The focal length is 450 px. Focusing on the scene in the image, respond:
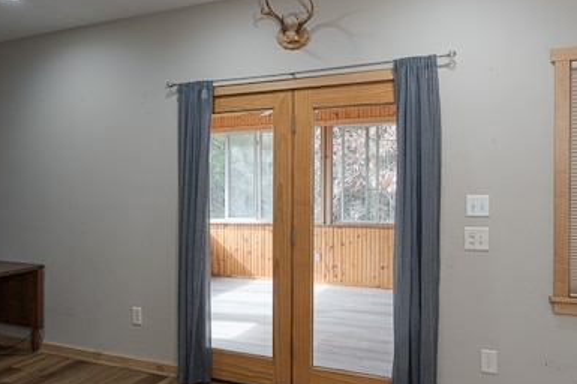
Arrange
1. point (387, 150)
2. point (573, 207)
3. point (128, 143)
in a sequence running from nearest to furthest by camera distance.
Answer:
point (573, 207)
point (387, 150)
point (128, 143)

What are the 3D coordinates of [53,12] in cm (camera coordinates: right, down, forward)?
(-177, -135, 346)

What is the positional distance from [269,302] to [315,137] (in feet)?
3.85

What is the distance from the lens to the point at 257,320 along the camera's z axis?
3155 mm

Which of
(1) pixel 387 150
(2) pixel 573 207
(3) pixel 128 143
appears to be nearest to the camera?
(2) pixel 573 207

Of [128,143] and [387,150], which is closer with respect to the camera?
[387,150]

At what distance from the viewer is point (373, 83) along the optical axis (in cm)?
278

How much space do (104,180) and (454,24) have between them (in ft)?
9.15

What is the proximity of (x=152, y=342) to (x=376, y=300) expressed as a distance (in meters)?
1.75

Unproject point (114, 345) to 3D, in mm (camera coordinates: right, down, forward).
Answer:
(-1389, 1235, 3582)

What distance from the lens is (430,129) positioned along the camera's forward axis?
259 centimetres

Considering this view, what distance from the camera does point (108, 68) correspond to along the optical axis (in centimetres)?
363

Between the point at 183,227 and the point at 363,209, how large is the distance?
1.27m

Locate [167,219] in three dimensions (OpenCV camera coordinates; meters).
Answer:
(-0.91, 0.21, 3.38)

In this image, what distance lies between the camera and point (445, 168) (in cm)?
262

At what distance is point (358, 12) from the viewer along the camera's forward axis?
9.28 ft

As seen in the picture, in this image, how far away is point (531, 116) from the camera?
2.46 metres

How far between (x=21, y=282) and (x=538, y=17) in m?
4.33

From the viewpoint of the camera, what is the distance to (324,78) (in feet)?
9.48

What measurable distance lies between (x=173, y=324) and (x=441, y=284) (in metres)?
1.97

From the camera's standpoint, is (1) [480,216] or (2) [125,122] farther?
(2) [125,122]

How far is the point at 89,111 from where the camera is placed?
370 centimetres

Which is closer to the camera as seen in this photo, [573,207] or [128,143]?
[573,207]
